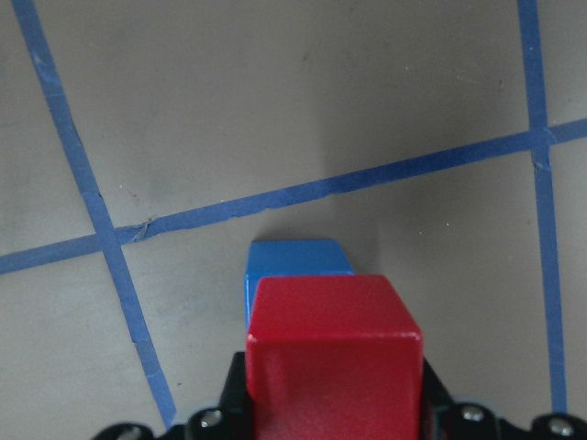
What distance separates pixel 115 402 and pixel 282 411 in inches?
7.02

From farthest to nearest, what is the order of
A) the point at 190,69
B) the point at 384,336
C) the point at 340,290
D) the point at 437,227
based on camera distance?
the point at 437,227 → the point at 190,69 → the point at 340,290 → the point at 384,336

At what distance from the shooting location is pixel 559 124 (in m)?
0.225

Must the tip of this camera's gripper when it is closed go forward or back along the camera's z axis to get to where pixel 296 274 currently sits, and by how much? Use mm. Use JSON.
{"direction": "forward", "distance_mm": 26}

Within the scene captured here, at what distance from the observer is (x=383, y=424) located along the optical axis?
12.0cm

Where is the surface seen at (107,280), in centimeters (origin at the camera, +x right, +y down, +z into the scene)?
(-10.5, 3.5, 23.3)

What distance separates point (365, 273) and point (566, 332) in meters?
0.132

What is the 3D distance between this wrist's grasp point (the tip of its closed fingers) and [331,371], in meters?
0.047

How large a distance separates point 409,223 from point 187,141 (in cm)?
12.7

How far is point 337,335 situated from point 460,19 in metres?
0.175

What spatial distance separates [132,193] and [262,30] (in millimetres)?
106

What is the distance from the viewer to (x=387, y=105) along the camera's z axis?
218mm

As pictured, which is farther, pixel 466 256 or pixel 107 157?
pixel 466 256

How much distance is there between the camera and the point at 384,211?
23.2 centimetres

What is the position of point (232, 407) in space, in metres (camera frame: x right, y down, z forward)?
(-0.018, 0.053, 0.117)

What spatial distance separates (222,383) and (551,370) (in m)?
0.204

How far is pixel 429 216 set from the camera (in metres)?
0.234

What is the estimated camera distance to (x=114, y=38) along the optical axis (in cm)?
20.3

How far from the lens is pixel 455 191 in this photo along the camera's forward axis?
0.231m

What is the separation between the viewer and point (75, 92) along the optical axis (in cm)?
20.8

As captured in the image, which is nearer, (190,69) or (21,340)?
(190,69)

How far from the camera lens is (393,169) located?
8.91 inches

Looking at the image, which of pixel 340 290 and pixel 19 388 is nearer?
pixel 340 290

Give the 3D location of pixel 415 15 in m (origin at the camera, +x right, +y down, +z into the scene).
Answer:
(0.058, -0.100, 0.208)

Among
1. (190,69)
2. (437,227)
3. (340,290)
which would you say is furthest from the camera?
(437,227)

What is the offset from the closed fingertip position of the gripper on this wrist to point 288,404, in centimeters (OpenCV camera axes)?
(-1.4, -0.8, -4.1)

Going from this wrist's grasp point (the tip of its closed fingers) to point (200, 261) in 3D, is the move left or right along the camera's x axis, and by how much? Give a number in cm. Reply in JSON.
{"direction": "left", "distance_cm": 6.5}
